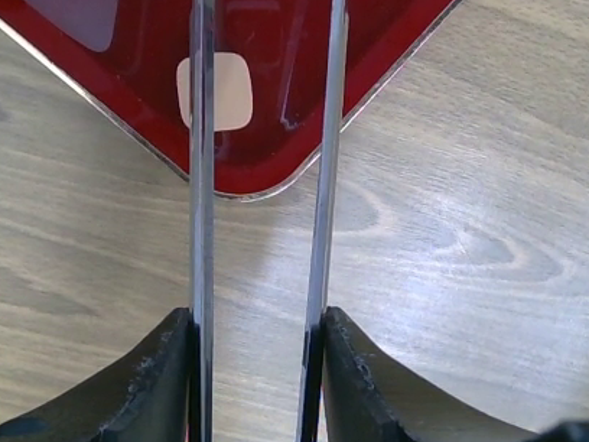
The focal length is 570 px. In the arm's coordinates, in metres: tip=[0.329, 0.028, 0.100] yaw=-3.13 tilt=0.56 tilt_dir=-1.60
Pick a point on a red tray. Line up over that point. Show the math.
Red tray: at (100, 10)
Spot straight below the gripper: (254, 226)
Error right in the image ≈ -0.055 m
Error up in the image ≈ 0.085 m
Image right, in the arm's axes = (cos(yaw), sin(yaw)) = (cos(-3.13), sin(-3.13)) = (-1.000, -0.012)
Image up, in the arm's axes = (-sin(yaw), cos(yaw)) = (0.012, -1.000)
Move = error right · image right + error up · image up = -0.055 · (-1.000, -0.012) + 0.085 · (0.012, -1.000) = (0.056, -0.084) m
New position = tip + move = (0.329, 0.028) + (0.056, -0.084) = (0.385, -0.056) m
Distance to move = √(0.056² + (-0.084)²) = 0.101 m
Already lined up (within 0.02 m)? 0.101 ≥ 0.02, so no
